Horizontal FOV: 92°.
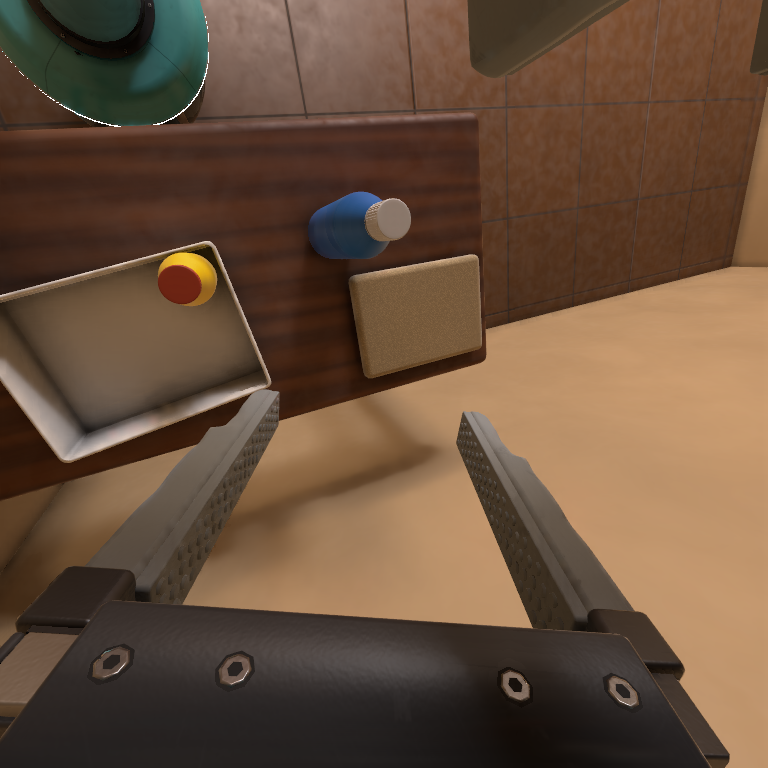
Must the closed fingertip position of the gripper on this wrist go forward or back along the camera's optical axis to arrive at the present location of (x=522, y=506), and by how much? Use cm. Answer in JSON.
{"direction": "back", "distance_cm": 6.2}

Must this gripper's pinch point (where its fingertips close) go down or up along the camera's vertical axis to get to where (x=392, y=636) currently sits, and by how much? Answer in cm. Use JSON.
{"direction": "down", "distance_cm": 2.2}

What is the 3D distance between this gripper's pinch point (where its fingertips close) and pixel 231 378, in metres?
0.413

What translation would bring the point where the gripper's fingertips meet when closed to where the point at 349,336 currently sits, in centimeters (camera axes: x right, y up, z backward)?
(-4.8, 8.9, -41.0)

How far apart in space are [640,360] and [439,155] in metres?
0.924

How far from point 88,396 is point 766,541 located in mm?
906

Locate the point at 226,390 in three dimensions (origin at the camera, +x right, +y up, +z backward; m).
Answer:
(-0.208, -0.009, -0.491)

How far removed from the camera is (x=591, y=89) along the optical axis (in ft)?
4.901

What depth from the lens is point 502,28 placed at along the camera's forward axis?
6.4 centimetres

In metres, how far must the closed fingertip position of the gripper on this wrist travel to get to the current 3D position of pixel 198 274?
0.292

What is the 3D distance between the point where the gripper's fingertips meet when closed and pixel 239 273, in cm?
40.8

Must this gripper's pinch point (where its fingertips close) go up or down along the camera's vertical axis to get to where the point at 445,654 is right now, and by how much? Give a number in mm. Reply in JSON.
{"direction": "down", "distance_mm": 23}

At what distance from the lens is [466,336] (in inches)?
24.75

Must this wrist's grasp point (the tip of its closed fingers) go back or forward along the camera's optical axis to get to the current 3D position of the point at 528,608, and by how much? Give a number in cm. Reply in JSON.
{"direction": "back", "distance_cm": 7.6}

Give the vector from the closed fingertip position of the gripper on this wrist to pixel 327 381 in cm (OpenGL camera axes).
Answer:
(-8.3, 1.9, -41.9)

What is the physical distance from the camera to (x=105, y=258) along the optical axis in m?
0.435

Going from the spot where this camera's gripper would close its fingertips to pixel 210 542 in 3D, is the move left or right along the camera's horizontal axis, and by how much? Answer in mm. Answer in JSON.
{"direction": "left", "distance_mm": 38}

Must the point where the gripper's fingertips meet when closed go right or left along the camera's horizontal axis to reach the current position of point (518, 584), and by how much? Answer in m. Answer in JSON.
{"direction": "right", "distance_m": 0.041}

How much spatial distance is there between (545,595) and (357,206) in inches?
14.29

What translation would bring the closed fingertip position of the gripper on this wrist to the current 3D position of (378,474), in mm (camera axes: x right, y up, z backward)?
(-5, -169, -591)
